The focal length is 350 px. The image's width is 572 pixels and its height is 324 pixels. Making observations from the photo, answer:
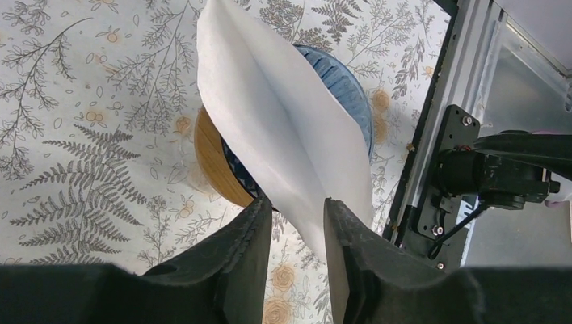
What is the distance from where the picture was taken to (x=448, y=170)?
0.465 m

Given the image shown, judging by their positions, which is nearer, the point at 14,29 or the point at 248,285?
the point at 248,285

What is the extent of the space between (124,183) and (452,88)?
1.522ft

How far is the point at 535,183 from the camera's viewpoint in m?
0.355

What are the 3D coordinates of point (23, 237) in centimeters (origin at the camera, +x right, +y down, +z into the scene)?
(-22.4, 6.5, 30.6)

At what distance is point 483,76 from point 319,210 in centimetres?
51.5

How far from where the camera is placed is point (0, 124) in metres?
0.304

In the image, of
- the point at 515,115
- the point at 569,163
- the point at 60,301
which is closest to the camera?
the point at 60,301

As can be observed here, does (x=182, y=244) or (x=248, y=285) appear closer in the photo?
(x=248, y=285)

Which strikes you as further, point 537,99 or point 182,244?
point 537,99

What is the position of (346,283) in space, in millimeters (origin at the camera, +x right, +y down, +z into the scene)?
(14, 28, 80)

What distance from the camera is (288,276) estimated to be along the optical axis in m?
0.400

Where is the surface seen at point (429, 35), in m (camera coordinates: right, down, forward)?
(0.214, -0.189, 0.506)

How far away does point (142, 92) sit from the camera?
0.349 m

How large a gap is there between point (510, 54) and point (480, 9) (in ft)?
0.325

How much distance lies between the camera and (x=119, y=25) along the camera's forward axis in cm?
34.3

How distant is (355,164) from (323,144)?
20mm

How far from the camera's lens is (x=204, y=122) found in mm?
222

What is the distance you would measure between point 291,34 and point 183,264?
38.2 cm

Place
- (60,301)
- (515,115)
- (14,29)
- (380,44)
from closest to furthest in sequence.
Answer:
(60,301)
(14,29)
(380,44)
(515,115)

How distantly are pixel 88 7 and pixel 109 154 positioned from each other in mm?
140

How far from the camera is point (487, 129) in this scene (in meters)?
0.548

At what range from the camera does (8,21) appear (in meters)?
0.310
